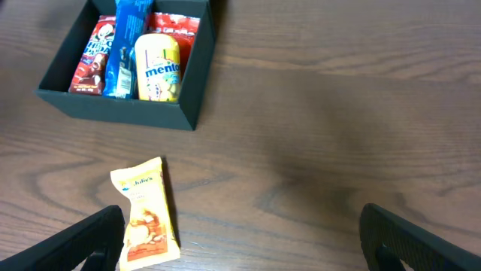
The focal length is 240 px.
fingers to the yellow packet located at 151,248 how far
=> 0.230 m
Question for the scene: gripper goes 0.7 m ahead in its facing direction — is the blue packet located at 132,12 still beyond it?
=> no
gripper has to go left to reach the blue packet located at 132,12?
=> yes
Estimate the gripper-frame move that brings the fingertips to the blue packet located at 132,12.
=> left 0.151 m, then up 0.086 m, then forward 0.308 m
